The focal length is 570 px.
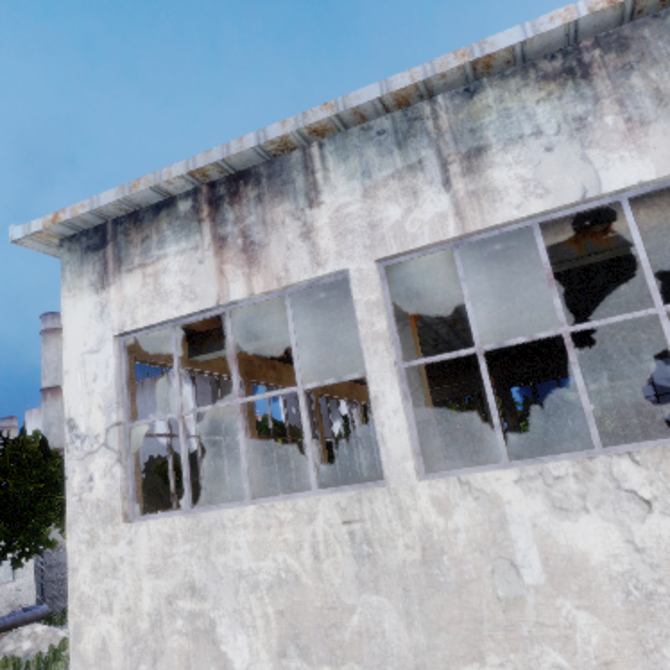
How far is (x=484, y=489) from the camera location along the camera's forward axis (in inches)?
243

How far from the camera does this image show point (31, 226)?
8.77 m

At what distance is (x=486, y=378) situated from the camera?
6.51m

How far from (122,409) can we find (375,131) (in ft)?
17.2

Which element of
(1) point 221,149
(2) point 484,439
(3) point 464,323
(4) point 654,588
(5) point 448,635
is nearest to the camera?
(4) point 654,588

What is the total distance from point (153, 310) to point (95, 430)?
1.91 metres

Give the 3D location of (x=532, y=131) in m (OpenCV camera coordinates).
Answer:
(2.26, -2.36, 6.61)

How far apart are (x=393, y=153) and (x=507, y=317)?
1450 centimetres

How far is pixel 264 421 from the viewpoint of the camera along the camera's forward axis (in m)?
35.1

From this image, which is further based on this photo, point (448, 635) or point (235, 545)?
point (235, 545)

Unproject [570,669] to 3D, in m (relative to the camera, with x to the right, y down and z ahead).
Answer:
(2.20, 3.12, 5.66)

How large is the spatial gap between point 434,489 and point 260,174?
15.4 feet

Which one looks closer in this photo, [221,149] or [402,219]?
[402,219]

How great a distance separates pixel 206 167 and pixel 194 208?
694mm

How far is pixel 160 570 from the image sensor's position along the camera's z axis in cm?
742

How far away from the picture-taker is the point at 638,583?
558cm

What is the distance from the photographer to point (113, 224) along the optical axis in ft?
28.6

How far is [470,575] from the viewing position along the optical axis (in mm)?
6098

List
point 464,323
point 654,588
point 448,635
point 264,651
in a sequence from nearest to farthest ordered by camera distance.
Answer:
point 654,588, point 448,635, point 264,651, point 464,323

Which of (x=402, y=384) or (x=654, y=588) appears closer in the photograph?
(x=654, y=588)

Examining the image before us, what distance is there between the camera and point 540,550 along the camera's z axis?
5908mm

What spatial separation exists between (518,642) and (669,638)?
51.4 inches

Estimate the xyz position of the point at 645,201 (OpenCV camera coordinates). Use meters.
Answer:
(6.43, -2.82, 12.13)
